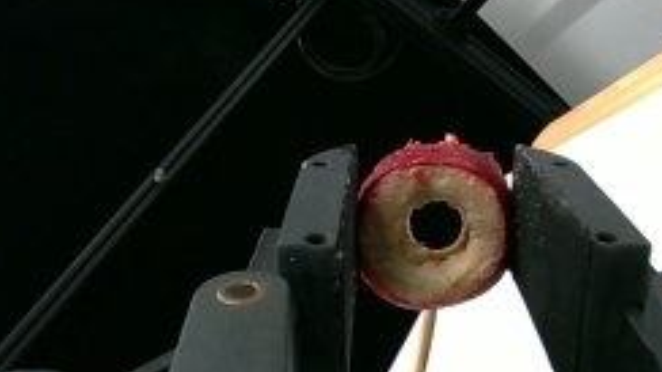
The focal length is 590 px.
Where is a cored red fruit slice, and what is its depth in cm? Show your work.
Position in the image: (432, 191)
Opposite edges: (432, 145), (432, 308)
Span in pixels = 308 - 145 = 163 px
Actual span ≈ 3.0 cm
Distance from the camera = focal length * actual span / span in pixels = 590 * 3.0 / 163 = 10.9 cm
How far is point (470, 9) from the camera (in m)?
1.41
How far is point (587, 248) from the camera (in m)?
0.07
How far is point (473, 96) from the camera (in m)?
1.52
